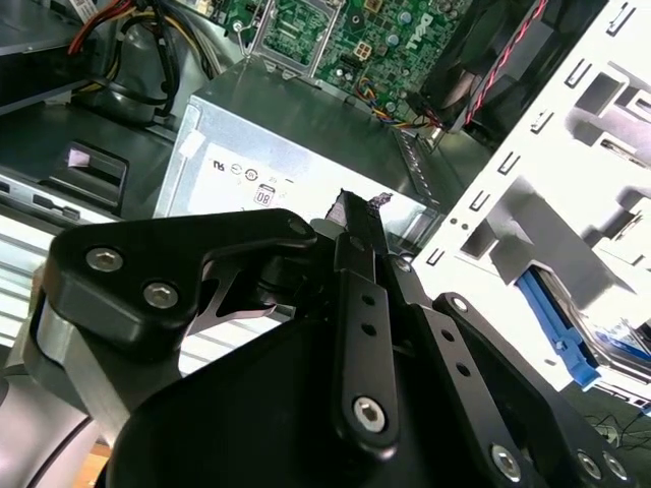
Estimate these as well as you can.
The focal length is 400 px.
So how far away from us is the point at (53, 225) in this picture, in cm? 21.6 cm
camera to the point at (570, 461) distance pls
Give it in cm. 7.3 cm
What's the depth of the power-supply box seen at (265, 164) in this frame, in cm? 20.5 cm
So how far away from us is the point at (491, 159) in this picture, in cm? 18.4 cm
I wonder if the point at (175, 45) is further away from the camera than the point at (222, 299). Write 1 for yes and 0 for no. 1
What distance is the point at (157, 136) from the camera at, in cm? 34.8 cm
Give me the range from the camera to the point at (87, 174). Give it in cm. 21.4 cm
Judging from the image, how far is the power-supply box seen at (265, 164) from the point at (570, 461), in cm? 17.1 cm
